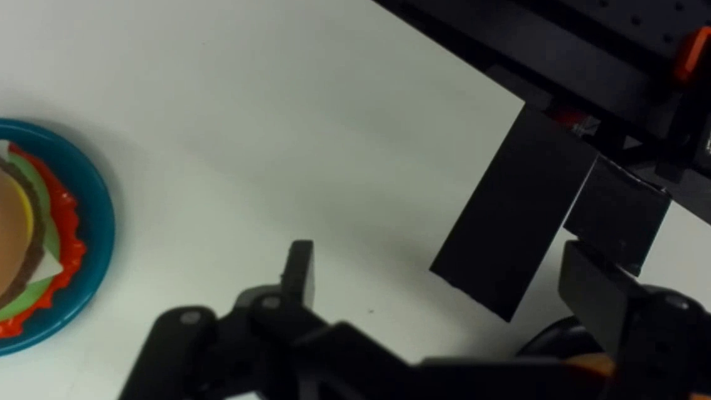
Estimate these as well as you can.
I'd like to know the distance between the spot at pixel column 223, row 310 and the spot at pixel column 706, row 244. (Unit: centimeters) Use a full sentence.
Between the spot at pixel column 223, row 310 and the spot at pixel column 706, row 244, the distance is 26.7 cm.

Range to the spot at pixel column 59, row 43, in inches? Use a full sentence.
The distance from the camera to the spot at pixel column 59, row 43 is 8.3 in.

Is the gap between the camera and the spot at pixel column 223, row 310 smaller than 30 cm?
yes

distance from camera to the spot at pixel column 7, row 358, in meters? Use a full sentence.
Looking through the camera, the spot at pixel column 7, row 358 is about 0.196 m away.

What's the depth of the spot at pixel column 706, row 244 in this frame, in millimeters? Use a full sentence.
The spot at pixel column 706, row 244 appears at a camera distance of 265 mm.

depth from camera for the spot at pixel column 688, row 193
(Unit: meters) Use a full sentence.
The distance from the camera to the spot at pixel column 688, row 193 is 0.272 m.

